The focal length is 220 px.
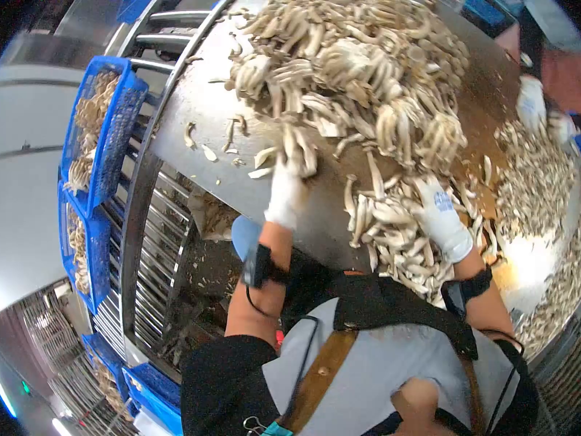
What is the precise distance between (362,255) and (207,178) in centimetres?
45.3

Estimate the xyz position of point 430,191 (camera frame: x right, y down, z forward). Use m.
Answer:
(0.225, -0.045, 0.309)

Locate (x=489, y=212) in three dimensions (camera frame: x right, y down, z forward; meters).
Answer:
(0.509, -0.018, 0.402)

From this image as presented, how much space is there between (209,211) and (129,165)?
0.466 metres

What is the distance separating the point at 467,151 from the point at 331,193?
36.6 centimetres

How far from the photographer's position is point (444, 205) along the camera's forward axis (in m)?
0.295

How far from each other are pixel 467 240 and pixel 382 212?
210 millimetres

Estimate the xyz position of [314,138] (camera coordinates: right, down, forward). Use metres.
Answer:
(0.054, -0.186, 0.497)

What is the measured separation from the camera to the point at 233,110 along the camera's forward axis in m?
0.521

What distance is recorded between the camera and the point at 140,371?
0.767 metres

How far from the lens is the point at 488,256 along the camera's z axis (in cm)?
41.2

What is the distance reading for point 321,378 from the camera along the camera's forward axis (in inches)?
6.77

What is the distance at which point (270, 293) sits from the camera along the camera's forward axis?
35.7cm

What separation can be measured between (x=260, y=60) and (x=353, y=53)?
0.677 feet

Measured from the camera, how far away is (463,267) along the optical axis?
279mm

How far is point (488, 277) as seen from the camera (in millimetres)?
250

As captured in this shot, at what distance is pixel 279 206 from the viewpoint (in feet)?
1.282

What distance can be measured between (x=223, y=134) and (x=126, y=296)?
94.2 cm
